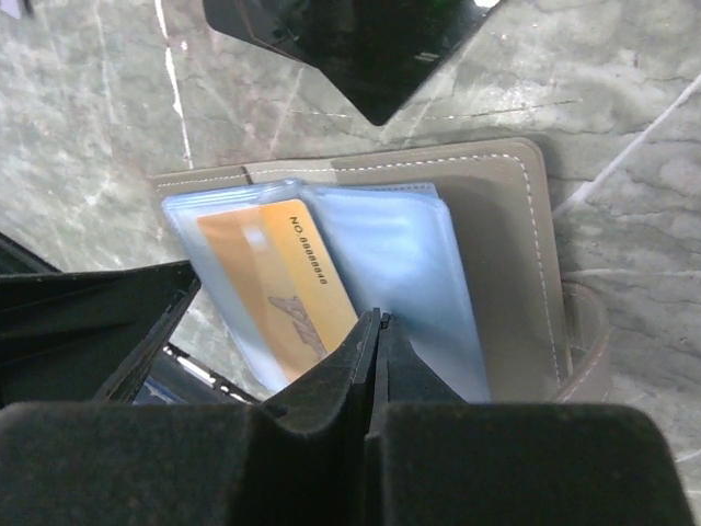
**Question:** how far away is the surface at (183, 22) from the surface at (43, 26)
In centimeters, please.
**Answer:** ~8.2 cm

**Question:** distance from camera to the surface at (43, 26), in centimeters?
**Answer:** ~19.2 cm

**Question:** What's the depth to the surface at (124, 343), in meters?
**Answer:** ~0.188 m

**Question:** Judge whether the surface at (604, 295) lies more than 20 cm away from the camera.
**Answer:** no

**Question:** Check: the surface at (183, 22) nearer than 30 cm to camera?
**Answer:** yes

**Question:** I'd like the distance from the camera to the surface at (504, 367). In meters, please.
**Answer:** ~0.143 m

